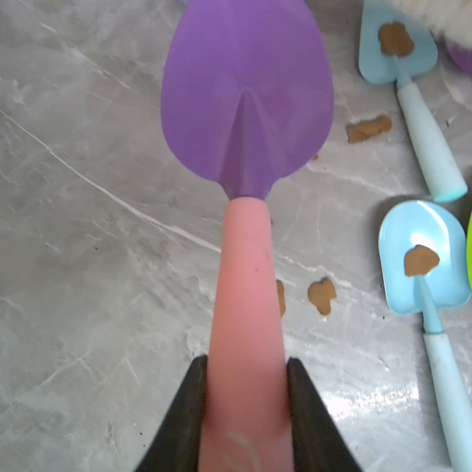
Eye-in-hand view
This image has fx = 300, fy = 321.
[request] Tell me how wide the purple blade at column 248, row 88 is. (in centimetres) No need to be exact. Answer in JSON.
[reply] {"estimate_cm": 7}
